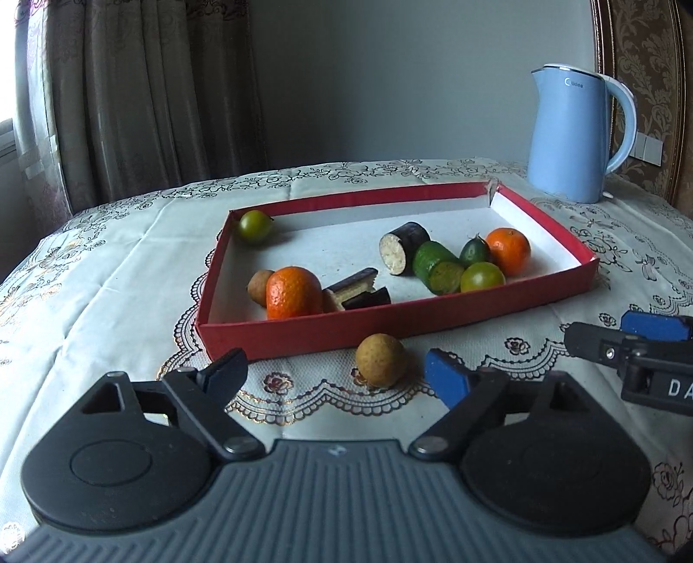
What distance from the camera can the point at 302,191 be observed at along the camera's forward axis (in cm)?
44.7

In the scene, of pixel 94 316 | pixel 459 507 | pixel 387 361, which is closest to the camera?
pixel 459 507

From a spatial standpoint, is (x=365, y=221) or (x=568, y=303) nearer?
(x=568, y=303)

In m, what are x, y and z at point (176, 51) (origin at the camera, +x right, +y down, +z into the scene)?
(-0.452, -0.626, 0.663)

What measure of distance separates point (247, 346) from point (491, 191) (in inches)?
13.29

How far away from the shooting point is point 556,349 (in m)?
0.18

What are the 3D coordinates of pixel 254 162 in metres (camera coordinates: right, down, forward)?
(-0.338, -0.462, 1.248)

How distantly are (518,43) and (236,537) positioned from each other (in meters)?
1.20

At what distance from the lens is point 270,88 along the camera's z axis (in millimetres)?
1090

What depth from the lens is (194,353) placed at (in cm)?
20.2

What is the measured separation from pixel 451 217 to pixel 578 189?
0.28 meters

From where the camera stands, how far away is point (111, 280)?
28.2 cm

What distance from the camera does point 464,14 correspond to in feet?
2.40

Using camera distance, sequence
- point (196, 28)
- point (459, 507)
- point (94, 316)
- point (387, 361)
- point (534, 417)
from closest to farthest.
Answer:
point (459, 507), point (534, 417), point (387, 361), point (94, 316), point (196, 28)

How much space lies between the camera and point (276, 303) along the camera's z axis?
18.6 centimetres

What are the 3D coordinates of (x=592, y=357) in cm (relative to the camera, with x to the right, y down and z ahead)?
(12.8, 4.2, 12.0)

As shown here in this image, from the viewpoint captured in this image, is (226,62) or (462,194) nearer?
(462,194)

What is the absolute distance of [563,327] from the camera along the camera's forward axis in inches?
7.72

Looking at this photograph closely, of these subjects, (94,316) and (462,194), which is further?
(462,194)

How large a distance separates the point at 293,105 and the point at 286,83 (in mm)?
96

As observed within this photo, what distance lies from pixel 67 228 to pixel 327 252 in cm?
53.6

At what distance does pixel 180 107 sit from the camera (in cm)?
76.1

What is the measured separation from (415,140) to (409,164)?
1.840 ft
